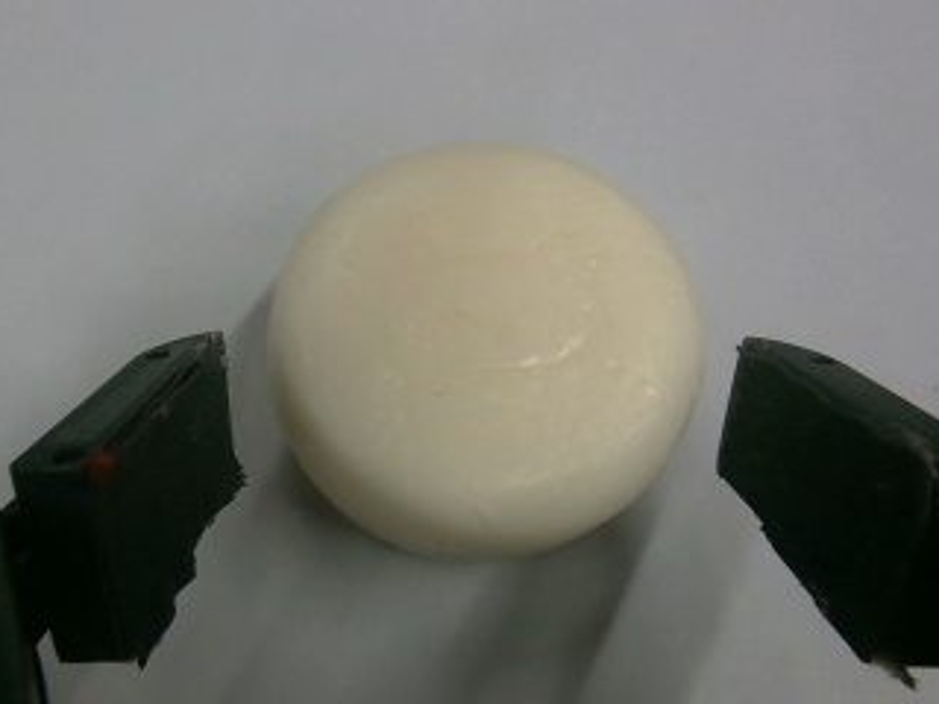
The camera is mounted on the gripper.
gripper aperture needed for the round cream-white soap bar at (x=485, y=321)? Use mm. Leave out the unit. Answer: 64
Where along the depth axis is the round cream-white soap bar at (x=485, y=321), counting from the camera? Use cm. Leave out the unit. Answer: 9.3
